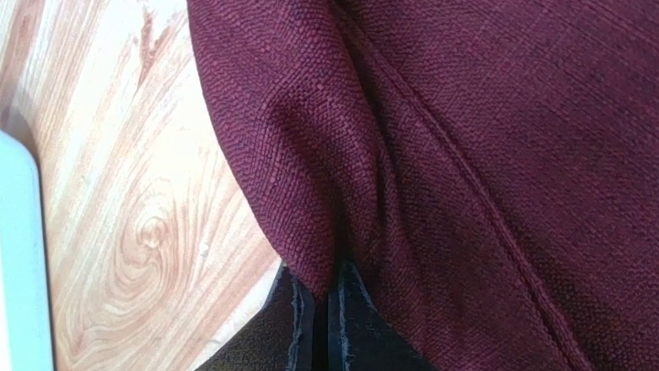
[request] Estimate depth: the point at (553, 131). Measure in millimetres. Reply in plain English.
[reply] Seen from the camera, the point at (553, 131) lies at a depth of 127 mm.
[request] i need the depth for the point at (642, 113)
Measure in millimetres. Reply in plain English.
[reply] The camera sees the point at (642, 113) at a depth of 117 mm.
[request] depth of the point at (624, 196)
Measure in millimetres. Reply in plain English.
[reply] Seen from the camera, the point at (624, 196) lies at a depth of 121 mm.
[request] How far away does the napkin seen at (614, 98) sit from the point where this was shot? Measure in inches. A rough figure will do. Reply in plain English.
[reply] The distance between the lens and the napkin seen at (614, 98) is 5 in.
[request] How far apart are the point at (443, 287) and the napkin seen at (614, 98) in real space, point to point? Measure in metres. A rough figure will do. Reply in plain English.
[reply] A string stretched from the point at (443, 287) to the napkin seen at (614, 98) would measure 0.06 m.
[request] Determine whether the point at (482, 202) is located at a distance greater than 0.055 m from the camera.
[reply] Yes
